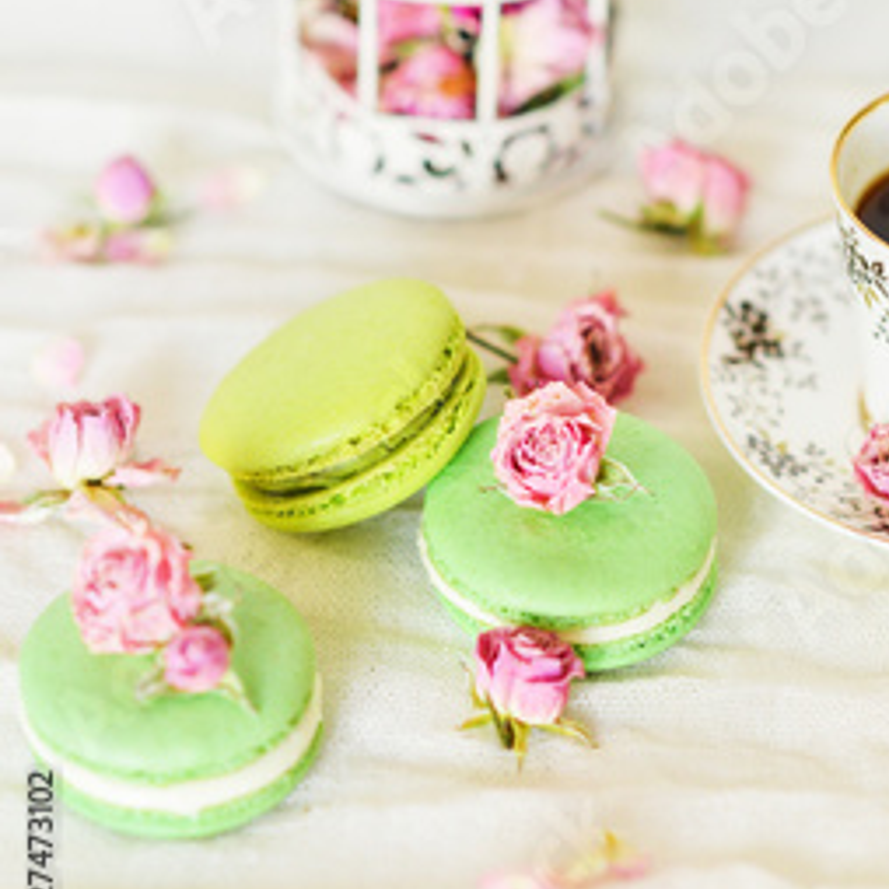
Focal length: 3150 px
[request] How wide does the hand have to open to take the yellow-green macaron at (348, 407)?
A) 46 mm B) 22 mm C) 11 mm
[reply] A) 46 mm
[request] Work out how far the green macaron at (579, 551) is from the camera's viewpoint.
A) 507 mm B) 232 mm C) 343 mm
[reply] A) 507 mm
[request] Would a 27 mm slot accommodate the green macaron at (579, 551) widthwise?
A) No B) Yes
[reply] A) No
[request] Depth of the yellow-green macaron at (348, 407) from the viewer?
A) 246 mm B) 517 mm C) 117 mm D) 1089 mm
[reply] B) 517 mm
